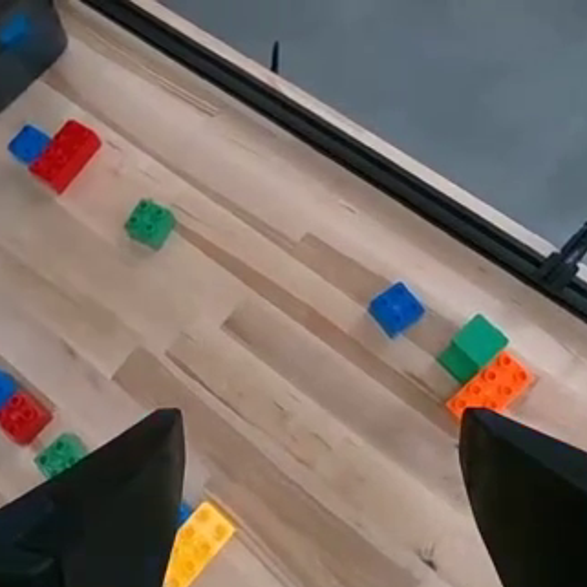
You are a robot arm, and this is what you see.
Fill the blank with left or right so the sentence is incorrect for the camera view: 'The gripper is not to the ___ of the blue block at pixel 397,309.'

left

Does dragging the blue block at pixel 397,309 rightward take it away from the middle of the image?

yes

